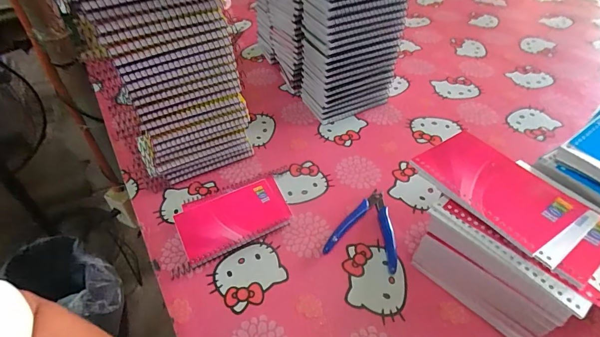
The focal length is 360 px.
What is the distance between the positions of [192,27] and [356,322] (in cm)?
36.5

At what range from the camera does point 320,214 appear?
471mm

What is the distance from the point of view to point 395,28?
538 mm

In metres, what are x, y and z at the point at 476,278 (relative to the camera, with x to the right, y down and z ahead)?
(0.175, 0.109, 0.353)

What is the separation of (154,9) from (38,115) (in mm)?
1385

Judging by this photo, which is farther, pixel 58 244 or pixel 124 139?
pixel 58 244

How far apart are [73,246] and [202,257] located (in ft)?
2.638

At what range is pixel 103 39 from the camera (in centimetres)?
36.2

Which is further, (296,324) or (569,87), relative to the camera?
(569,87)

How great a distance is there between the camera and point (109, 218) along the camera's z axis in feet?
4.845

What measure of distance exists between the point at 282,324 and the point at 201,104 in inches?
11.07

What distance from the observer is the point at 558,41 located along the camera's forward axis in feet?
2.579

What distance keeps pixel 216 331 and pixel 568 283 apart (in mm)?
319

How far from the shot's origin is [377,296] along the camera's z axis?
392mm

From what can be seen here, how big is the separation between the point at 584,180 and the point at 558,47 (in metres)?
0.597

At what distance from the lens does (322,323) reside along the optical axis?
377mm

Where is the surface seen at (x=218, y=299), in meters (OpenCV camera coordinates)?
(-0.091, 0.146, 0.399)

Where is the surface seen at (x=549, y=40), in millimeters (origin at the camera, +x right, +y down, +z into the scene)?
(558, -287, 799)

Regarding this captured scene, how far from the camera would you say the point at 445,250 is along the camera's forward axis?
362mm

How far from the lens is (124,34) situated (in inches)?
14.49

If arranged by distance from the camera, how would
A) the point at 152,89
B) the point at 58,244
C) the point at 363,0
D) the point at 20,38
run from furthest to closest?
1. the point at 20,38
2. the point at 58,244
3. the point at 363,0
4. the point at 152,89

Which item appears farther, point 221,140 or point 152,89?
point 221,140

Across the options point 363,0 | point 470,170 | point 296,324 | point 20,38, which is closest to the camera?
point 470,170
